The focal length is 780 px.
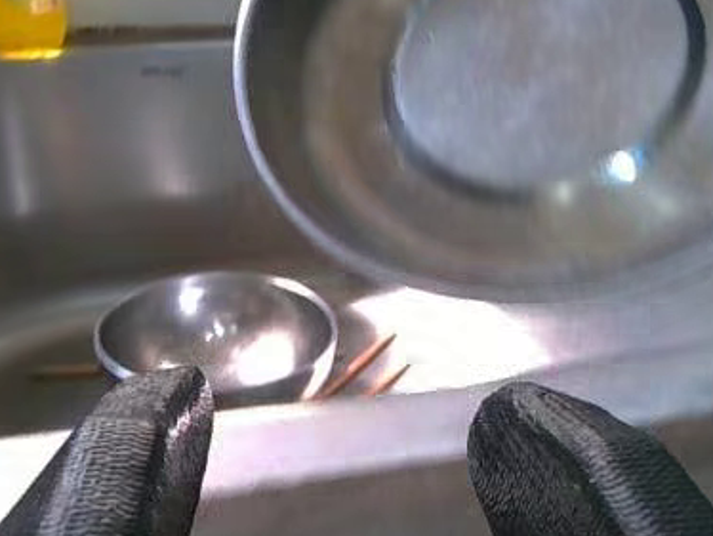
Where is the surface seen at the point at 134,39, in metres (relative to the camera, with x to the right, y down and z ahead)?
(-0.157, -0.161, 0.545)

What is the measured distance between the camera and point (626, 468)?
0.240 ft

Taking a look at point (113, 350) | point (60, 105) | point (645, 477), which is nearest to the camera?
point (645, 477)

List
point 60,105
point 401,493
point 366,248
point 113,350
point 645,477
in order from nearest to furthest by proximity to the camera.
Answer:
point 645,477 → point 401,493 → point 366,248 → point 113,350 → point 60,105

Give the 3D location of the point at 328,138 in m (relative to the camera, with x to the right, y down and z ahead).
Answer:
(-0.009, -0.038, 0.235)

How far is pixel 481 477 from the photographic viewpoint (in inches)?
4.13

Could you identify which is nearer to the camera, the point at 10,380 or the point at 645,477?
the point at 645,477

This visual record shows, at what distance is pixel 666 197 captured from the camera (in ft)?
0.755

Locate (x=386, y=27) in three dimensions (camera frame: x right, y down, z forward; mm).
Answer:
(8, -74, 247)

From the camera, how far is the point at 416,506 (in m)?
0.133

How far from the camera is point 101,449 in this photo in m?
0.069

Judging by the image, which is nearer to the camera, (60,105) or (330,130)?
(330,130)

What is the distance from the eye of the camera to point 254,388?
0.443 meters

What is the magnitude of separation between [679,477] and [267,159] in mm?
166

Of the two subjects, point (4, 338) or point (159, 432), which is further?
point (4, 338)

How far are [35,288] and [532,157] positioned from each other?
1.321 feet

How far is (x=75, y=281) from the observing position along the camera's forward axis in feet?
1.782

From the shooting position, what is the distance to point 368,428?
148mm

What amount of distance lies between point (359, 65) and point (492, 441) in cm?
17.0

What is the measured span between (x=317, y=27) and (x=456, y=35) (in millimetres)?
42

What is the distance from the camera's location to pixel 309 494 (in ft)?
0.438

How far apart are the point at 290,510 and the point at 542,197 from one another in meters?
0.137

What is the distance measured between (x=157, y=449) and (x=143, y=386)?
17mm
